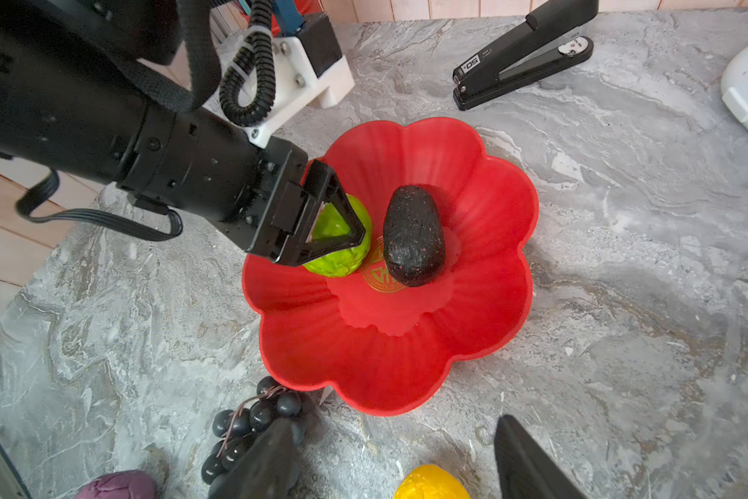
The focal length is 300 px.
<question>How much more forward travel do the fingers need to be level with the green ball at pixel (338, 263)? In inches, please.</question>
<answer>6.8 in</answer>
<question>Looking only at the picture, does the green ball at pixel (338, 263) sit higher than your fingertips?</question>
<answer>yes</answer>
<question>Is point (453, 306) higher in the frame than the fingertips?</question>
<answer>yes</answer>
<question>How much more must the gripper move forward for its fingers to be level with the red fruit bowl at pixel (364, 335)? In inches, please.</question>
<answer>5.8 in</answer>
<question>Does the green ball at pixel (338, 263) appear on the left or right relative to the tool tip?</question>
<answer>left</answer>
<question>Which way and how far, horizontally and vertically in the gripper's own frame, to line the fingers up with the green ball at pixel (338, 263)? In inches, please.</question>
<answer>left by 1.7 in; down by 1.2 in</answer>
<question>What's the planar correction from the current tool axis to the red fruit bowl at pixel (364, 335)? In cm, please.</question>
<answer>left by 2.1 cm; down by 8.5 cm</answer>
